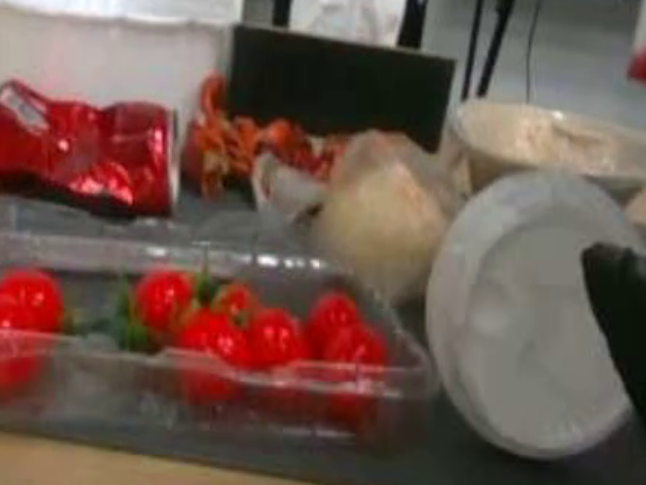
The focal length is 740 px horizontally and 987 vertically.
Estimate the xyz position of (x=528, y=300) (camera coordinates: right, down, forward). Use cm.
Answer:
(7.5, 1.6, 28.8)

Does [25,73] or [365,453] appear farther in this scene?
[25,73]

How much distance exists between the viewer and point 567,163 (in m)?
0.594

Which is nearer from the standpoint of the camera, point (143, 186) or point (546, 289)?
point (546, 289)

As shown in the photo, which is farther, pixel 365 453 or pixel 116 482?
pixel 365 453

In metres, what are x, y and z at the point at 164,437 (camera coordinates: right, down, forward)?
(-0.058, 0.054, 0.267)

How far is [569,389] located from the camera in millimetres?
289

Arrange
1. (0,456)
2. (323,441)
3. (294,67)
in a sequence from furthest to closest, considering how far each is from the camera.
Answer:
(294,67)
(323,441)
(0,456)

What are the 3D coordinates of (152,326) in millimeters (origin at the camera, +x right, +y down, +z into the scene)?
(-70, 26, 296)

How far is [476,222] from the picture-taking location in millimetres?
292

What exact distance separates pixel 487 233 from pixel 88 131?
274 millimetres

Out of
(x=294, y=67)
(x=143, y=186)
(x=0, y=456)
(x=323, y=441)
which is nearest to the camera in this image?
(x=0, y=456)

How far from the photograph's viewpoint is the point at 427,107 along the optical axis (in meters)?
0.756

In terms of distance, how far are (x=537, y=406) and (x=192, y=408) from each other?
12.9 centimetres

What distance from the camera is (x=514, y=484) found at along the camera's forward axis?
11.44 inches

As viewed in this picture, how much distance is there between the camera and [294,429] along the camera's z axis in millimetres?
278

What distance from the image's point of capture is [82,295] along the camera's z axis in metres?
0.312

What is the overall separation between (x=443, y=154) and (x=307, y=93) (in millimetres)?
142

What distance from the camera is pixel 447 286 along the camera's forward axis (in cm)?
29.3

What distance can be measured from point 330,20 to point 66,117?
369 millimetres

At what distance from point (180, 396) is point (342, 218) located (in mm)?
176

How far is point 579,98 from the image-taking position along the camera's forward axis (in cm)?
303.7

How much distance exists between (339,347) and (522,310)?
0.069 m
